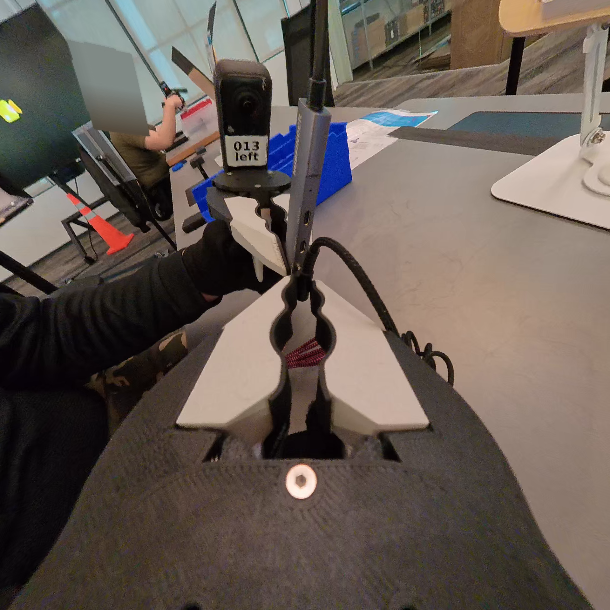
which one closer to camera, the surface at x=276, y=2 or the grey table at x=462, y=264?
The grey table at x=462, y=264, by the look of it.

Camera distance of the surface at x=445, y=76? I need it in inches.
It's about 108.6 in away.

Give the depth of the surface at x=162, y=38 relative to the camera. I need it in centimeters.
359.1 cm or so.

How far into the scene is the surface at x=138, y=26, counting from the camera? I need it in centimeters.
Roughly 344.5 cm.

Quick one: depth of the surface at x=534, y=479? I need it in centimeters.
It's roughly 16.6 cm from the lens.

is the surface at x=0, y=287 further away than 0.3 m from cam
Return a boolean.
True

